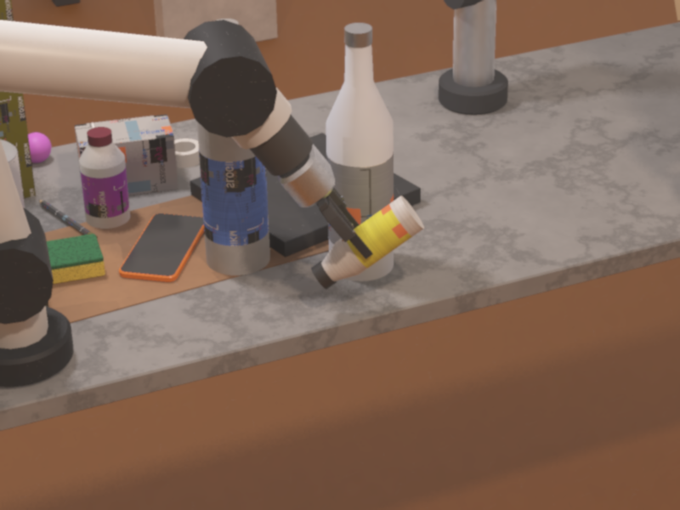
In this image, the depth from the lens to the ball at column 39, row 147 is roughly 2.18 meters.
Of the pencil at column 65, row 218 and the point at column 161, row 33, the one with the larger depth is the point at column 161, row 33.
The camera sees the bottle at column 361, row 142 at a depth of 1.84 meters.
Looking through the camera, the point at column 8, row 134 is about 2.07 meters away.
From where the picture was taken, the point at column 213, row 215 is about 1.91 meters away.
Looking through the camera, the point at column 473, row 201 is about 2.09 meters away.
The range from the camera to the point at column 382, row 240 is 1.81 meters.
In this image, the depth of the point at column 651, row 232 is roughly 2.02 meters.
